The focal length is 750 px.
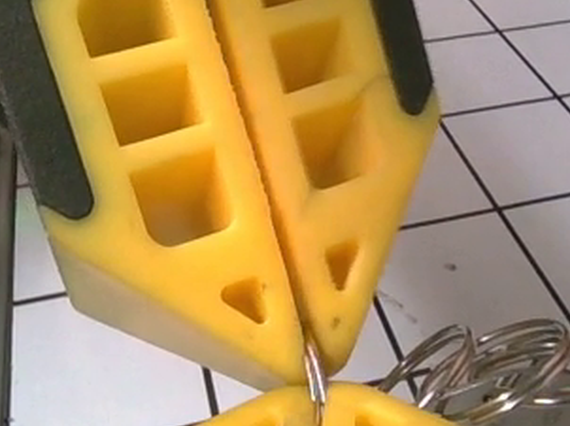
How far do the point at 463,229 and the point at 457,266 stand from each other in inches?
1.28

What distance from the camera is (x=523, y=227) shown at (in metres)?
0.465

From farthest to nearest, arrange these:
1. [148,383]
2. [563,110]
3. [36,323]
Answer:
[563,110] > [36,323] > [148,383]

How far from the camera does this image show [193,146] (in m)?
0.088

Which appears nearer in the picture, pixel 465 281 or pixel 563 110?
pixel 465 281

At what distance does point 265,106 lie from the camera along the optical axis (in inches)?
3.58

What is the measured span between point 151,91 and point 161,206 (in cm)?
1.4

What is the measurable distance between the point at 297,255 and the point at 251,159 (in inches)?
0.51

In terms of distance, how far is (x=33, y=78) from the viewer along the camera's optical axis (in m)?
0.083

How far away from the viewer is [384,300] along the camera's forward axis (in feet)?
1.398

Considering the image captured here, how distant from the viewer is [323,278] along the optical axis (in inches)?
3.68

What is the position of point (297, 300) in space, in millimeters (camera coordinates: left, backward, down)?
(-2, -94, 11)

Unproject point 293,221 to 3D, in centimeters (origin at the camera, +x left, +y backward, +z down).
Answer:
(-0.1, -9.2, 0.1)

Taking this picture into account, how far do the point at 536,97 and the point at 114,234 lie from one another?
1.735 feet

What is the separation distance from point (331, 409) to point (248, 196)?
2.6cm

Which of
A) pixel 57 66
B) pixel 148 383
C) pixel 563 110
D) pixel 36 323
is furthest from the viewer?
pixel 563 110

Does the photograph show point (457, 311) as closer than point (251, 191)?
No

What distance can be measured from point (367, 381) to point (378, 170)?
309mm

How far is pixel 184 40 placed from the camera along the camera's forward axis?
8.8 centimetres

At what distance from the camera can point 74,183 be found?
8.4cm

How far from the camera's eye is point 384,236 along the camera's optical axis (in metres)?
0.096

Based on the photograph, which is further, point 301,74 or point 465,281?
point 465,281

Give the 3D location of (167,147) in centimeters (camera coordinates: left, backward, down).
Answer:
(1.4, -8.7, -0.8)
